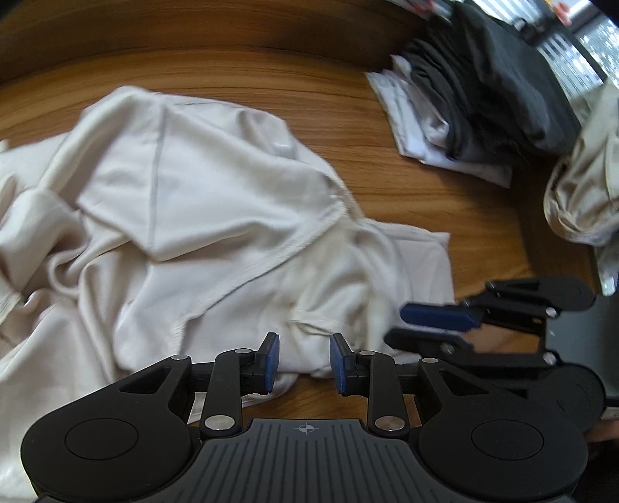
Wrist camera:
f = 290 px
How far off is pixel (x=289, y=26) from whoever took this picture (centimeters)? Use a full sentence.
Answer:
From where the picture was taken, pixel (x=289, y=26) is about 30.1 cm away.
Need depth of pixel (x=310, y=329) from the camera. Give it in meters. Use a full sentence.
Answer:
The estimated depth of pixel (x=310, y=329) from the camera is 0.214 m.
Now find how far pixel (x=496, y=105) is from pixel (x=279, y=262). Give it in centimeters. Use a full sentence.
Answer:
The distance of pixel (x=279, y=262) from pixel (x=496, y=105) is about 31.7 cm.
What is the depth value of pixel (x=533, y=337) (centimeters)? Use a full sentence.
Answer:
Looking through the camera, pixel (x=533, y=337) is about 37.7 cm away.
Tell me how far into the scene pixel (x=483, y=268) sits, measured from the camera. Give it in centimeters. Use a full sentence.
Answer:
Pixel (x=483, y=268) lies at roughly 35.8 cm from the camera.
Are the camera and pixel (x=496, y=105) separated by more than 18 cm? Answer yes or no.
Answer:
yes
